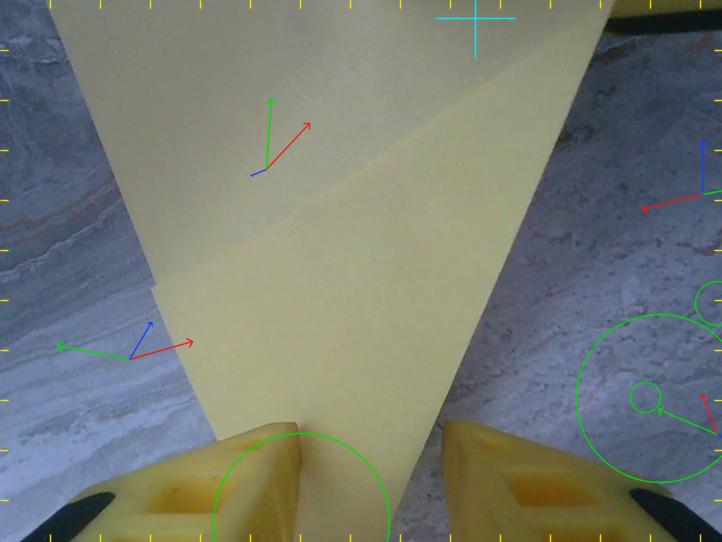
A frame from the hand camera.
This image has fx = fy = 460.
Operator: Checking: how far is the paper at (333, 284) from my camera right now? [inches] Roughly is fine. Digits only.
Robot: 4
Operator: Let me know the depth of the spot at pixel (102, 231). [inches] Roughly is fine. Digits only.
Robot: 4
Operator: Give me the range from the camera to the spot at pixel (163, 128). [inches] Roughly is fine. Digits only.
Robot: 4
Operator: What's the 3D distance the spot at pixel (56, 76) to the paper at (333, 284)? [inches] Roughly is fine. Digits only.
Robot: 3
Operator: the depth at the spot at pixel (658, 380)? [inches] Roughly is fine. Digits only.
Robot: 4
